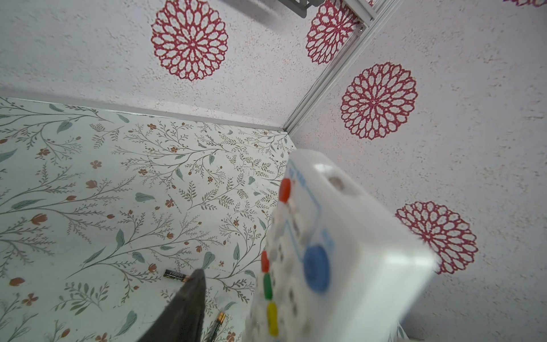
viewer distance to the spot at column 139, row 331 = 25.7 cm
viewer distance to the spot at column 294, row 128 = 80.4 cm
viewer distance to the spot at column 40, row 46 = 33.8 cm
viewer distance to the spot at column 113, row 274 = 27.5 cm
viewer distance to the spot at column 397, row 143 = 54.1 cm
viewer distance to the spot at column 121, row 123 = 42.1 cm
